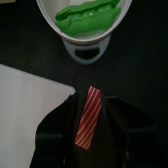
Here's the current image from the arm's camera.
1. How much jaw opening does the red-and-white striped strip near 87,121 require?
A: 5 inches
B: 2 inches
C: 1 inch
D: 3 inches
C
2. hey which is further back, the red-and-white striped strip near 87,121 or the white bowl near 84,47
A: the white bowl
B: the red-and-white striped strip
B
